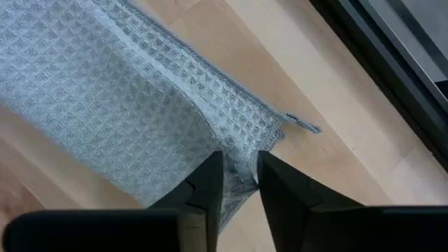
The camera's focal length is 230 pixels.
The side-to-side move that centers the gripper on the waffle-textured cloth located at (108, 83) is 3 in left.
